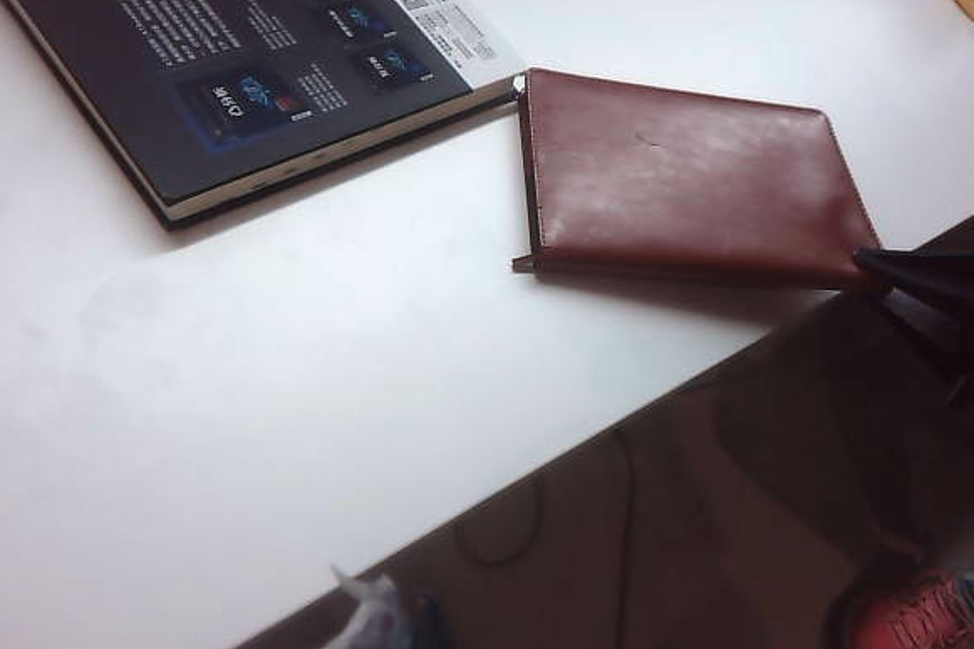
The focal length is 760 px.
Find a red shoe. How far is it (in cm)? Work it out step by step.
Position in the image: (897, 629)
Edge pixels: (844, 648), (965, 607)
Apparent size = √((965 - 844)² + (648 - 607)²) = 128 px
Physical size ≈ 19.9 cm
Depth = focal length × physical size / apparent size = 760 × 19.9 / 128 = 118.2 cm
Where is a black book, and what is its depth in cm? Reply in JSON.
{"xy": [242, 51], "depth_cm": 41.1}
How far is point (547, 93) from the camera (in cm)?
48.0
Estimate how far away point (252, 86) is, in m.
0.40
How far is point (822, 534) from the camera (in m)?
1.36
